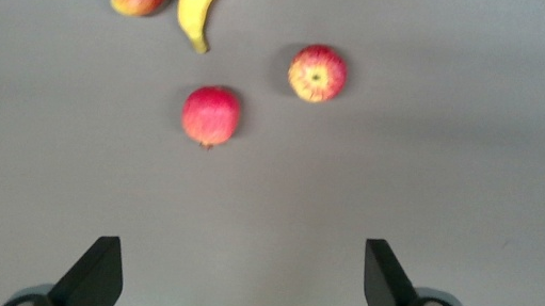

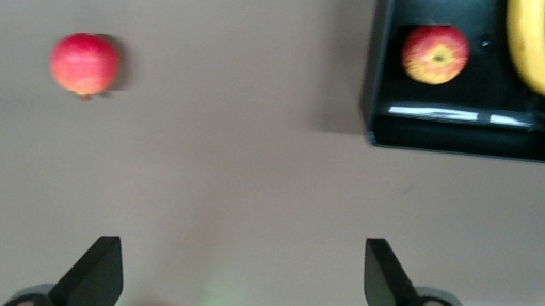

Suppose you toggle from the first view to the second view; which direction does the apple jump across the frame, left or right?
right
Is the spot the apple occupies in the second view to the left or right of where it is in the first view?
right
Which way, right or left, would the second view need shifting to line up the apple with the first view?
left
